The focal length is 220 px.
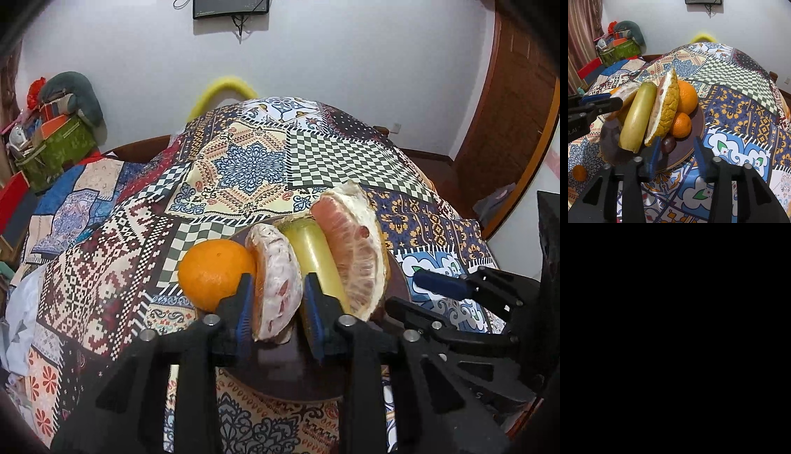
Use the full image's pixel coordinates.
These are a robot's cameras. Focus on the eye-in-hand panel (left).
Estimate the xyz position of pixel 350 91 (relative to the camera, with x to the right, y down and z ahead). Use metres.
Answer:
(0.459, -0.884, 1.168)

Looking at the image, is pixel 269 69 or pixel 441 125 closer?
pixel 269 69

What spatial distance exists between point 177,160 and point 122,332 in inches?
14.14

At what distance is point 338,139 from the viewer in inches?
17.06

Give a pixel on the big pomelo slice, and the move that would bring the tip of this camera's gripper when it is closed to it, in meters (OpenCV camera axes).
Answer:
(350, 251), offset (0.053, -0.014, 0.027)

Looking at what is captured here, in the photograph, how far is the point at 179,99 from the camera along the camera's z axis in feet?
3.399

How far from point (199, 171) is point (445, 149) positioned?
7.640ft

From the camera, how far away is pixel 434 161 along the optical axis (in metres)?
1.700

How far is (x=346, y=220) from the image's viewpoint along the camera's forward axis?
162mm

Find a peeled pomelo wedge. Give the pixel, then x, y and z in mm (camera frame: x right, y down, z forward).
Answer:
[277, 279], at (-2, 31, 119)

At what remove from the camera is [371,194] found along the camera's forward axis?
0.281 m

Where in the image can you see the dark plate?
(280, 381)

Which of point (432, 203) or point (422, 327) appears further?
point (432, 203)

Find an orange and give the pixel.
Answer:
(216, 274)

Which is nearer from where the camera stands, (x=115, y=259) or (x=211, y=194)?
(x=115, y=259)

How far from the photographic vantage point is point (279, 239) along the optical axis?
0.140m

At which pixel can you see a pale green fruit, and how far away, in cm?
(315,259), 15.2 cm

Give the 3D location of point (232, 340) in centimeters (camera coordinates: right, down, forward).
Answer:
(-1.7, 4.1, 6.8)

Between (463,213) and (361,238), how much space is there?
1.758 m

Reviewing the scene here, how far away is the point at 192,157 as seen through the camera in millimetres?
396

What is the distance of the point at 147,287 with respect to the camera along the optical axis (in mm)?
173

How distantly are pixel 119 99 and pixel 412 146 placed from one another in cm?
229.4
